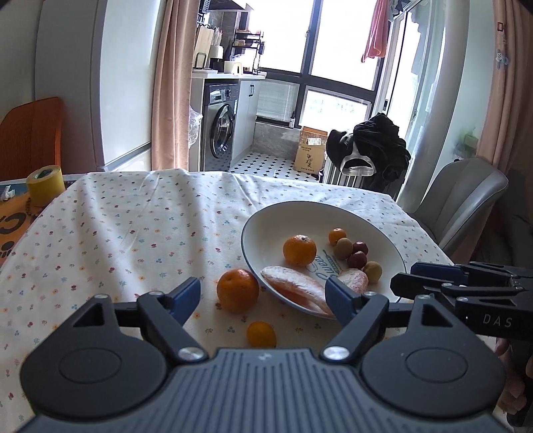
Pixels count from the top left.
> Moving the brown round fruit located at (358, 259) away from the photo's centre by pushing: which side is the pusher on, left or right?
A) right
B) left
B) left
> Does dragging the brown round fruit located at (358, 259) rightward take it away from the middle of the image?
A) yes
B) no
A) yes
